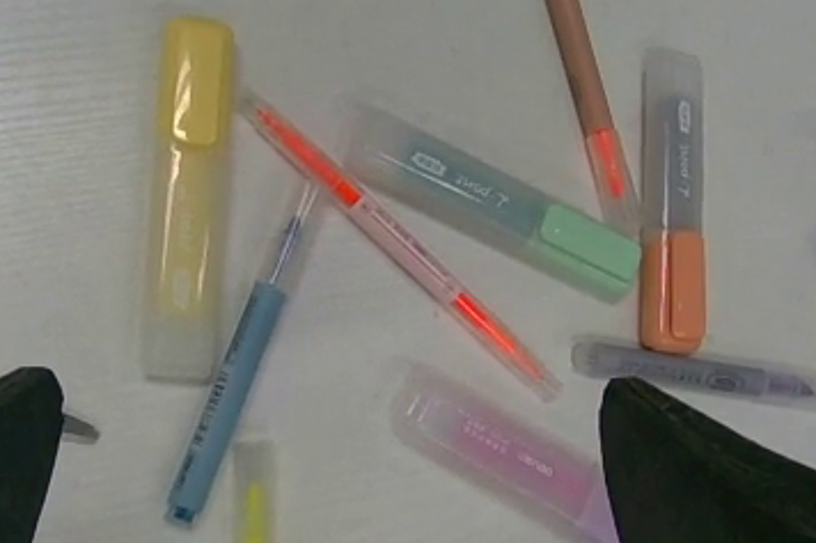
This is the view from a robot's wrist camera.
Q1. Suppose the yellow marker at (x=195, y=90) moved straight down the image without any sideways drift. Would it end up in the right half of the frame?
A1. no

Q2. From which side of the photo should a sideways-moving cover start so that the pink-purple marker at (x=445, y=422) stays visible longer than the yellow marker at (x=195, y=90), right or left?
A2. left

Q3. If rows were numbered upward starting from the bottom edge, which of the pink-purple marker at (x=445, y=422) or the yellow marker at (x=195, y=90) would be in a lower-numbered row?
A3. the pink-purple marker

